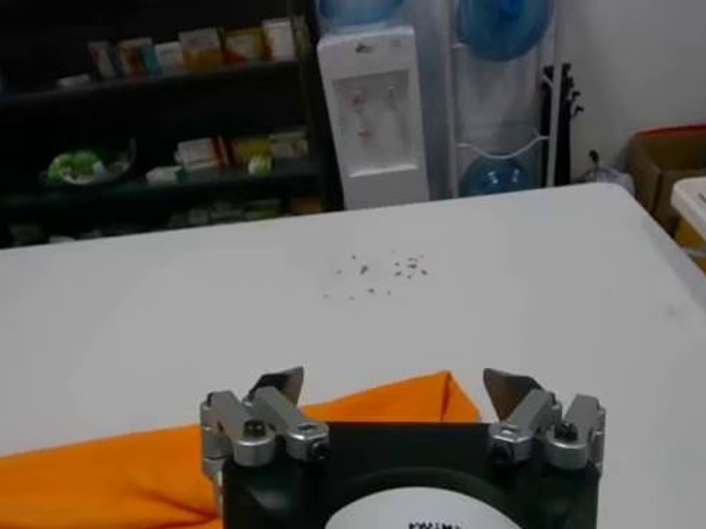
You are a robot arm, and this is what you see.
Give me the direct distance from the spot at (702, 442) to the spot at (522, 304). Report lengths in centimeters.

~17.9 centimeters

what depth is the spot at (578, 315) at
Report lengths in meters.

~0.421 meters

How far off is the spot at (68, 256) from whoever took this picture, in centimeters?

~69.1 centimeters

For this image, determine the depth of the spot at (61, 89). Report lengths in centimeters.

~173.4 centimeters

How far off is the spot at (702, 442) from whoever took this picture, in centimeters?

~30.4 centimeters

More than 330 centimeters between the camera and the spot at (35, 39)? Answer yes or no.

No

